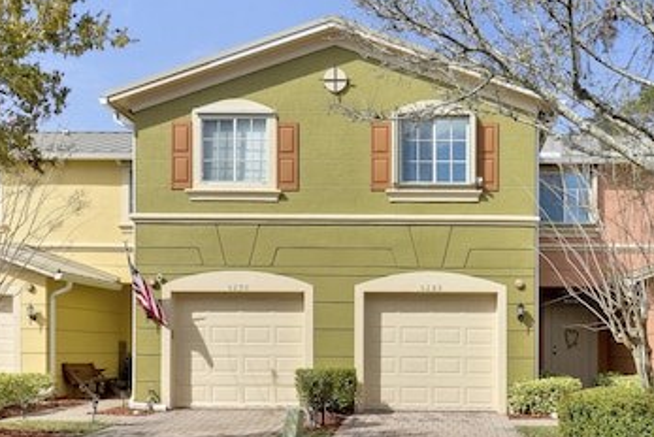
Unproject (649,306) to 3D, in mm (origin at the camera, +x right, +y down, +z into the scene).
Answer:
(5098, 1400, 14591)

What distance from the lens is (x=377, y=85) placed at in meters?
17.0

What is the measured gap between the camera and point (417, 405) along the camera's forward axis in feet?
56.1

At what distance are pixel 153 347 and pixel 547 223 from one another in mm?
7815

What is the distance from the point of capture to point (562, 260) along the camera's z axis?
18.7m

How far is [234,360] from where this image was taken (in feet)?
57.7

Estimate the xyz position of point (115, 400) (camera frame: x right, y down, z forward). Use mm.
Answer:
(-4126, 3571, 19479)

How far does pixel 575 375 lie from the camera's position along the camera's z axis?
1980cm

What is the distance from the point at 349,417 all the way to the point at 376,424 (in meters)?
1.04

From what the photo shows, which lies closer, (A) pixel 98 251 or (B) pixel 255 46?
(B) pixel 255 46

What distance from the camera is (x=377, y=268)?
17.0 metres

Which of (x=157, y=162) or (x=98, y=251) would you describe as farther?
(x=98, y=251)

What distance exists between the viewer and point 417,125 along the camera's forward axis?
16.9 m

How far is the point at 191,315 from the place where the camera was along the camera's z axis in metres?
17.6

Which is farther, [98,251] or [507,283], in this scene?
[98,251]

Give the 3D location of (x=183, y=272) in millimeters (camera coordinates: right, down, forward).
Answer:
(-2551, 952, 17465)

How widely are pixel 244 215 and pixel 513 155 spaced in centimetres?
499

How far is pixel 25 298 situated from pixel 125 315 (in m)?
3.33

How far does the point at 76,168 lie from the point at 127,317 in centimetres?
358

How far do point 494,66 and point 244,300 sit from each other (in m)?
10.6

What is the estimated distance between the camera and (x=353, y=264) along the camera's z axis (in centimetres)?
1711
